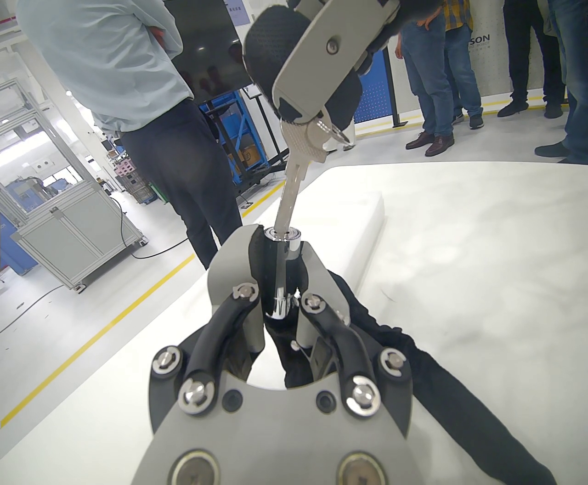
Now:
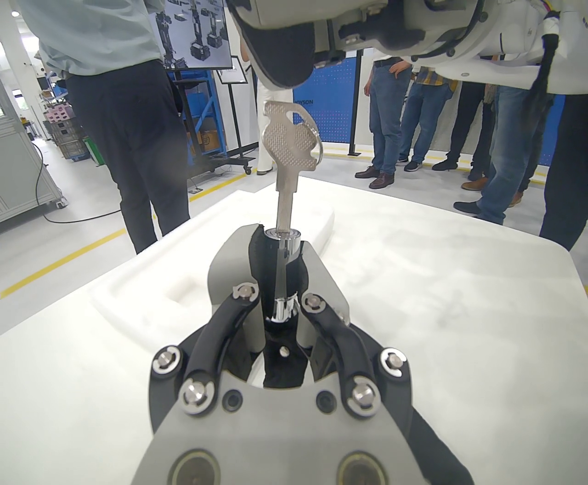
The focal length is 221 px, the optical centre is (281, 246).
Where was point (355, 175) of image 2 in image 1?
[406, 147]
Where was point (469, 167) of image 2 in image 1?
[543, 103]
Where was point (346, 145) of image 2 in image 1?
[389, 117]
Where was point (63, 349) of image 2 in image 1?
hidden
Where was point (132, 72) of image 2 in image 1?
[169, 116]
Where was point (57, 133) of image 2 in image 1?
[128, 184]
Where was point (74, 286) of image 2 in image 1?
[164, 309]
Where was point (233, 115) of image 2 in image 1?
[266, 125]
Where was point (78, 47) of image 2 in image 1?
[122, 108]
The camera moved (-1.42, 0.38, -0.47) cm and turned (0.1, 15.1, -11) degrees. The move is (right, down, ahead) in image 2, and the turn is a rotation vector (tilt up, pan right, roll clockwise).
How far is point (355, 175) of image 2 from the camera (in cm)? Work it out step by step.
Same point in image 1: (406, 147)
Lens distortion: small
With the camera's turn undone = (406, 147) rotated by (-0.1, -15.1, 11) degrees = (352, 176)
Parallax in x = 352 - 355 = -3 px, too small to triangulate
Estimated depth ≈ 221.5 cm
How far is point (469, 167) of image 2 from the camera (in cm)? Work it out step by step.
Same point in image 1: (543, 103)
Lens distortion: too large to triangulate
Estimated depth ≈ 223.3 cm
